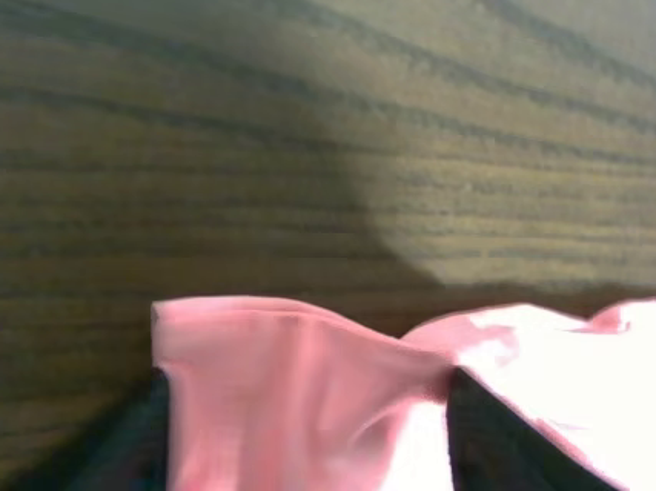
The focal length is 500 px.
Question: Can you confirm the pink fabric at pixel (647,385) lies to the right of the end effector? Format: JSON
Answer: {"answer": true}

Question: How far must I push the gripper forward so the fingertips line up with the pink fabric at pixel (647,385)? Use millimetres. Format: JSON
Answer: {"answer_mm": 39}

